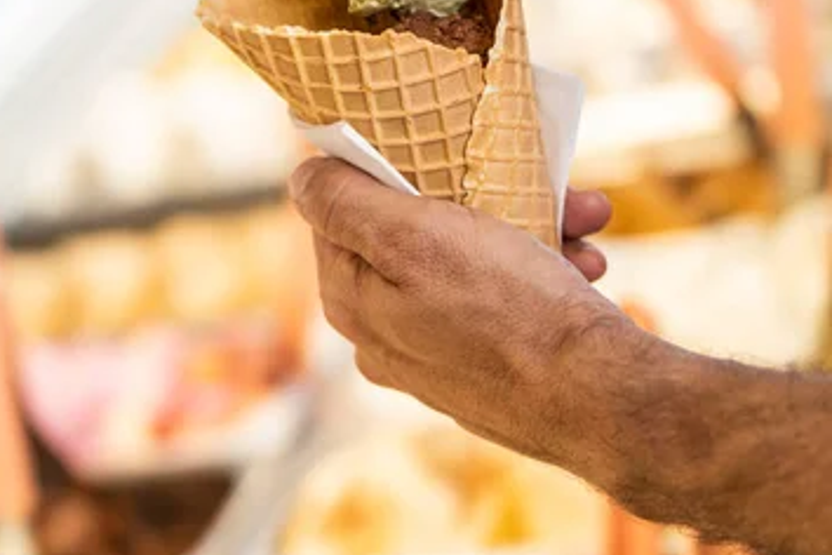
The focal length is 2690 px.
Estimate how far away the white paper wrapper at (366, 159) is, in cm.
77.3
